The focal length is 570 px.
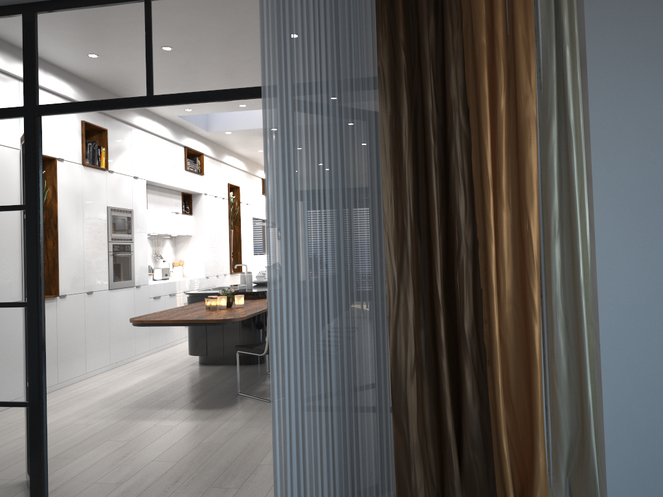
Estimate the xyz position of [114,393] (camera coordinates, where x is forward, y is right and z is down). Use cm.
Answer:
(563, -212, 157)

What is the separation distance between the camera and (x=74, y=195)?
20.6 feet

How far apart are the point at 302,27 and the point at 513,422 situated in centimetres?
190

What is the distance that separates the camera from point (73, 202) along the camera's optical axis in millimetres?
6259

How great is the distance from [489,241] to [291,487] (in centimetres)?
135

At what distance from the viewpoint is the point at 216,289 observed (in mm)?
7751

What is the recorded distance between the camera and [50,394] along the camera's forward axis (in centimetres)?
569

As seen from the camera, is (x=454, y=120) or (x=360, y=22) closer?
(x=454, y=120)

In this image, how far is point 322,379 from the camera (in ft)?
8.09

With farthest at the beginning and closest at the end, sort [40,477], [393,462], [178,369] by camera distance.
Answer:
[178,369]
[40,477]
[393,462]

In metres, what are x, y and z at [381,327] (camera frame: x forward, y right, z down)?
(2.43, 0.21, 0.40)

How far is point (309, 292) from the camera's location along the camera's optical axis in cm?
251

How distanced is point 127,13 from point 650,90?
2495mm

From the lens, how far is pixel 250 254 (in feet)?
40.5

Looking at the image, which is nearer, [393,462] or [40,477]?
[393,462]

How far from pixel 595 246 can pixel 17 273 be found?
284 cm

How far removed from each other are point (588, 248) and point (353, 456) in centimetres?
130

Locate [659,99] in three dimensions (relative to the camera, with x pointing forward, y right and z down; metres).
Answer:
(2.32, 1.32, -0.54)

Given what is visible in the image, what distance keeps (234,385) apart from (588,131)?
445cm

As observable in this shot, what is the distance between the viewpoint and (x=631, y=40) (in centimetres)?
234

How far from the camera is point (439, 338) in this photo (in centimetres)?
226

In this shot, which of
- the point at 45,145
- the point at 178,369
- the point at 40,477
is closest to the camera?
the point at 40,477
